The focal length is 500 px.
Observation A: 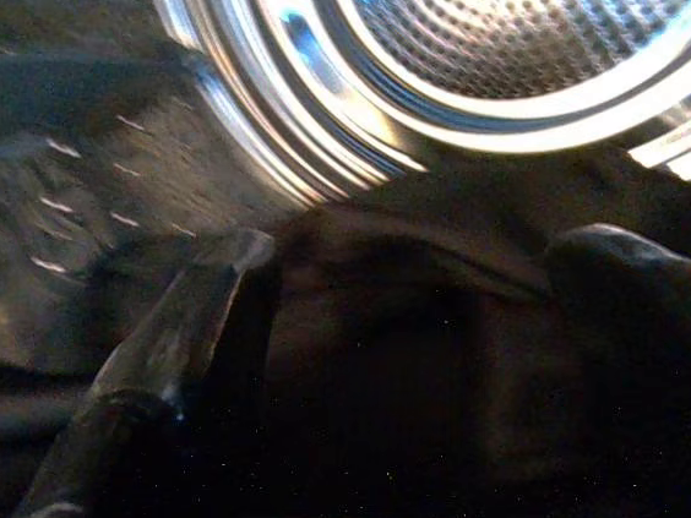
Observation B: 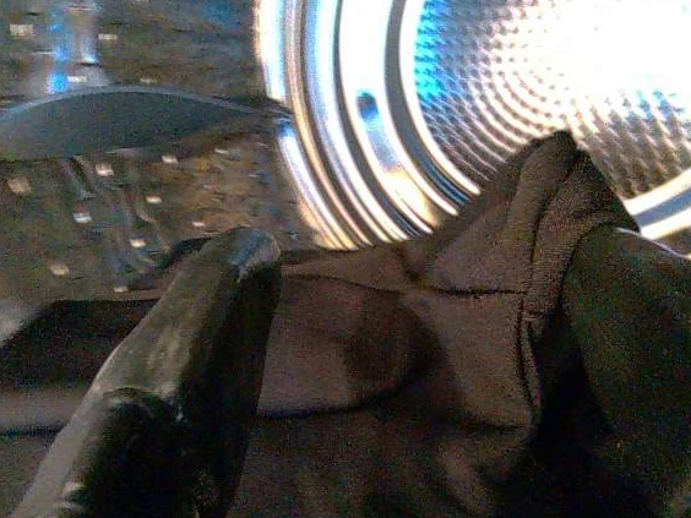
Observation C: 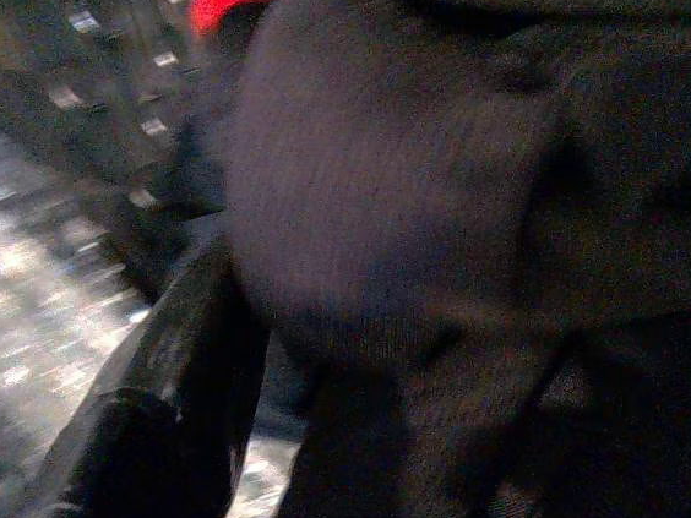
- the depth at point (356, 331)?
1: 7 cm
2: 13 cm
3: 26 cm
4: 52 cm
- 1
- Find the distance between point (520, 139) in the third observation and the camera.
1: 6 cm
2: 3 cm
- 1
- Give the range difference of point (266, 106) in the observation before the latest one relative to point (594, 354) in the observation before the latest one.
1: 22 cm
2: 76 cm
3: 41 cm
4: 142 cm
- 3
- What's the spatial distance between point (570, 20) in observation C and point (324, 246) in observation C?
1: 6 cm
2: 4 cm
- 2
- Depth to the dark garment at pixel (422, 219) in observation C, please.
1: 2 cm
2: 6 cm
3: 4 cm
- 2
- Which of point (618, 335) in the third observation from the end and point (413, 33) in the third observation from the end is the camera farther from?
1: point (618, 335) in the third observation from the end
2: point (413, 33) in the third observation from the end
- 2
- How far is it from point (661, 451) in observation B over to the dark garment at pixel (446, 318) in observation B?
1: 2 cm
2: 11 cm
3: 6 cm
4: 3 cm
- 3
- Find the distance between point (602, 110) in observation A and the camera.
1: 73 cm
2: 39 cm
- 2
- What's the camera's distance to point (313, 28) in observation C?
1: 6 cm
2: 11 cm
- 1
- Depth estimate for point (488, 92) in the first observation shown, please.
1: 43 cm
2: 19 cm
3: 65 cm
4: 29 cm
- 1
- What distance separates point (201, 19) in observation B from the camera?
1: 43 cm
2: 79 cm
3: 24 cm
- 1
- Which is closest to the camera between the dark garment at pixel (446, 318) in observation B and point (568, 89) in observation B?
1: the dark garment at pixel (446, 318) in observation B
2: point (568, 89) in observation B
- 1
